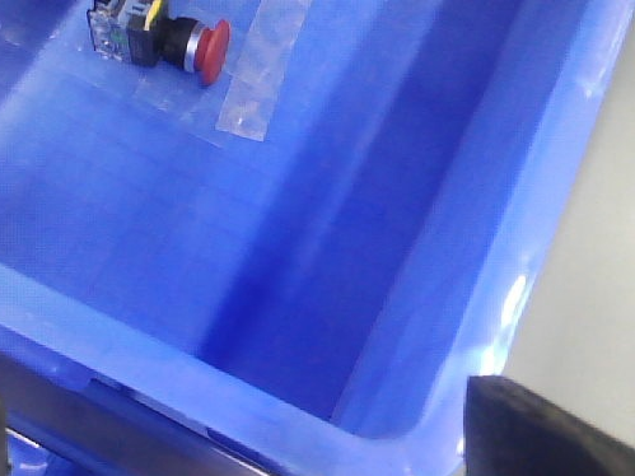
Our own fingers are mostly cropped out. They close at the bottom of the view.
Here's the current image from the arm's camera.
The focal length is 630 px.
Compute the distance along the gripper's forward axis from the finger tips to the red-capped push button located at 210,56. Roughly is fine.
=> 0.30 meters or so.
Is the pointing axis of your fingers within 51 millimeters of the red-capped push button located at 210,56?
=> No.
